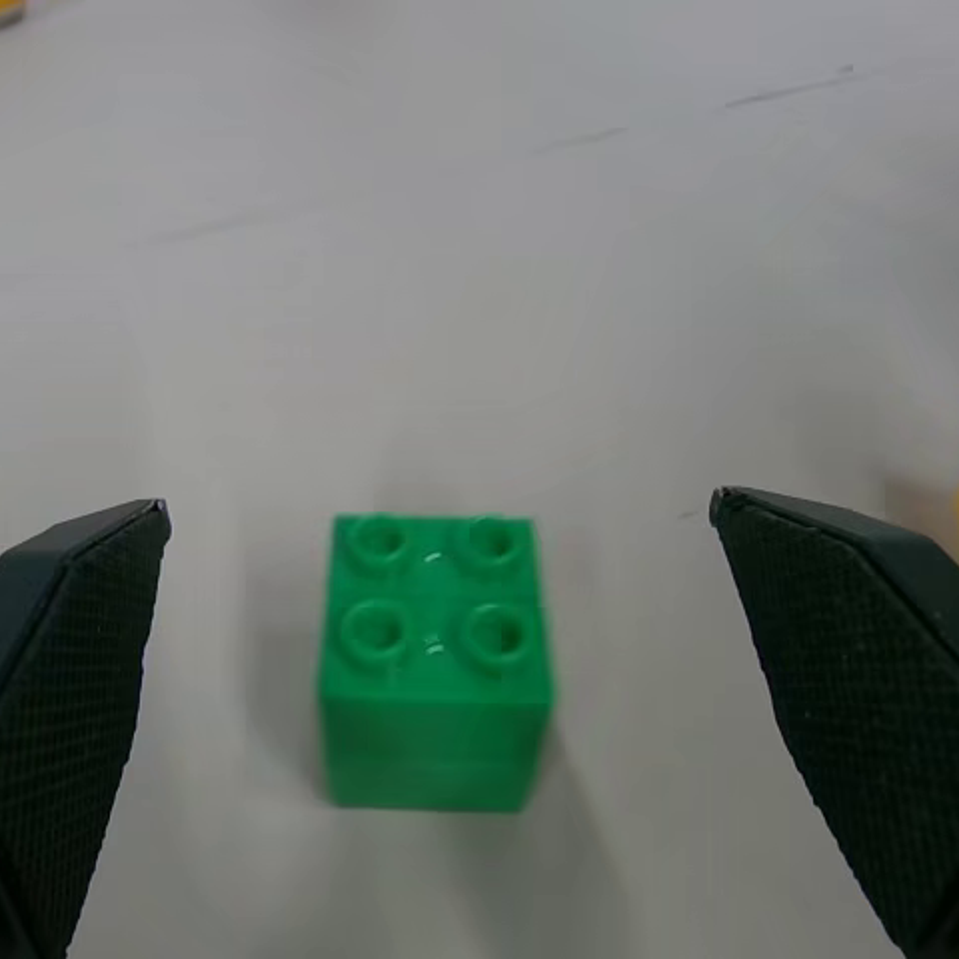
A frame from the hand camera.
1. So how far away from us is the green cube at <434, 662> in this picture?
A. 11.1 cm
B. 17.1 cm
A. 11.1 cm
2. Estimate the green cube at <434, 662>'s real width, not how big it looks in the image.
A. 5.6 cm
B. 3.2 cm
B. 3.2 cm
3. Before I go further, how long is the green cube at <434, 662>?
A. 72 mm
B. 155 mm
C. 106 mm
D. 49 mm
D. 49 mm
